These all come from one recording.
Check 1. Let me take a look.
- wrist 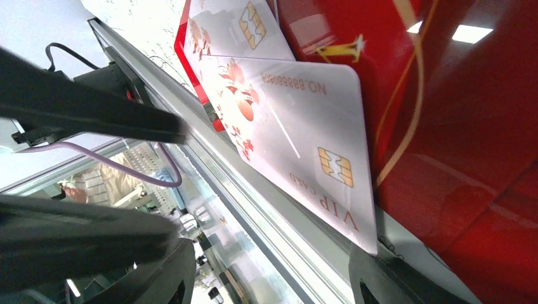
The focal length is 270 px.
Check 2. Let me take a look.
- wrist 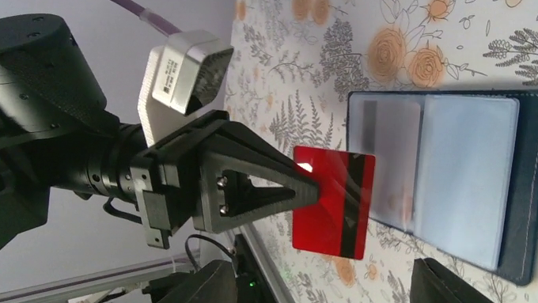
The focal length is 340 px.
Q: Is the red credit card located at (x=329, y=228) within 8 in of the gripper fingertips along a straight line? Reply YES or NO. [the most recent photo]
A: YES.
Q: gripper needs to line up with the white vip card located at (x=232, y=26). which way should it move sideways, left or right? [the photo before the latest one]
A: Left.
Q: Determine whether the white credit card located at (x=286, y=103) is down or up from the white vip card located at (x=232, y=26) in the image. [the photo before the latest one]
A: Down.
